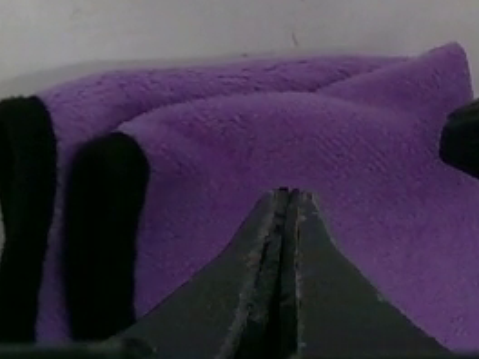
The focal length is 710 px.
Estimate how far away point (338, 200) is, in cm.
20.9
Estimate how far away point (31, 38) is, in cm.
17.7
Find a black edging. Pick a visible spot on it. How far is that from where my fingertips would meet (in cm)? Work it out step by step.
Where the fingertips would meet: pixel (291, 198), depth ≈ 14.8 cm
Black edging: pixel (111, 167), depth ≈ 17.2 cm
Forward = object depth − fingertip depth = 17.2 − 14.8 = 2.4 cm
Right of the fingertips ≈ -4.5 cm
Down from the fingertips ≈ -0.4 cm
Total distance = √(forward² + right² + down²) = √(2.4² + (-4.5)² + (-0.4)²) = 5.1 cm
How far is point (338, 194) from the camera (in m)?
0.209
